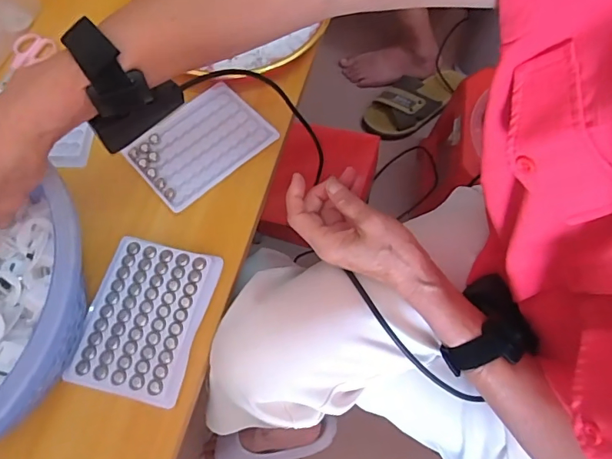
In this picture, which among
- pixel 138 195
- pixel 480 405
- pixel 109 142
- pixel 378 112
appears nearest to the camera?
pixel 109 142

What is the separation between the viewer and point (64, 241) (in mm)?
317

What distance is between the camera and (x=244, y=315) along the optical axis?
364mm

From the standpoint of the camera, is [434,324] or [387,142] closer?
[434,324]

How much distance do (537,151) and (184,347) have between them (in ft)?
0.952

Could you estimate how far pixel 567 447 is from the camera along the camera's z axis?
1.009 feet

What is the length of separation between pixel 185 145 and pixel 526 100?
0.315 meters

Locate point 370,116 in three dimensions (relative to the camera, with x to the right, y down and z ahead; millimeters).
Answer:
(148, -256, 1036)

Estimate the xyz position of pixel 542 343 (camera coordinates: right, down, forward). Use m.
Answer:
(0.194, 0.093, 0.373)

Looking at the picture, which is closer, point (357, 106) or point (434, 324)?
point (434, 324)

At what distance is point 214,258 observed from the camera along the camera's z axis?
39.9 cm

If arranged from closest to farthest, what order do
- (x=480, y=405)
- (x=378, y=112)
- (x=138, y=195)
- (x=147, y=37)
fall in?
(x=147, y=37), (x=480, y=405), (x=138, y=195), (x=378, y=112)

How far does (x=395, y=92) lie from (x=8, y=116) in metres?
0.878

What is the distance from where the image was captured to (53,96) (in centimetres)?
27.4

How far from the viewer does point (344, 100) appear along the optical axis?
1.114 meters

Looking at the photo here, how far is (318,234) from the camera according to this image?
14.43 inches

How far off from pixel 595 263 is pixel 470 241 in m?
0.182

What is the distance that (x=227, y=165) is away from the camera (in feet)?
1.455

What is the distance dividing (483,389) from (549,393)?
4.4 cm

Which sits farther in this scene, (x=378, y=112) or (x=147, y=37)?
(x=378, y=112)

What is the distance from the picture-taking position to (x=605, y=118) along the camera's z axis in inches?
8.84

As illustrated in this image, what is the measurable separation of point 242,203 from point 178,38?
18.0cm

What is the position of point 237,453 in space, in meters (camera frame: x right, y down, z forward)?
(-0.109, 0.357, 0.724)
